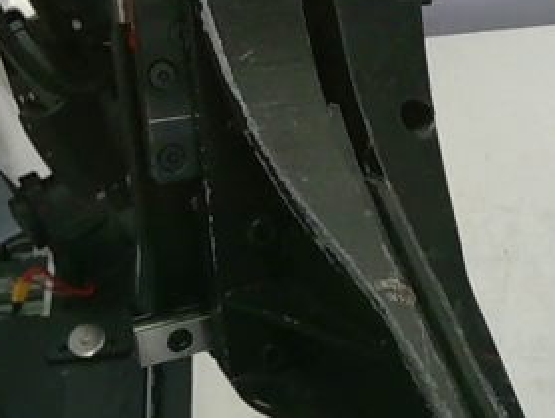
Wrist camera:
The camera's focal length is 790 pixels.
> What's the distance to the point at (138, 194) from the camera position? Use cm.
17.4 centimeters.
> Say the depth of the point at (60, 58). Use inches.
10.6 inches.
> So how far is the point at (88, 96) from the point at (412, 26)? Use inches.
5.8 inches.
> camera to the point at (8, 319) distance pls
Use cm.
65.8 centimeters.
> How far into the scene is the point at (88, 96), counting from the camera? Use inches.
10.7 inches.
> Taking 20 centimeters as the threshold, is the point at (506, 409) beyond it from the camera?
No.
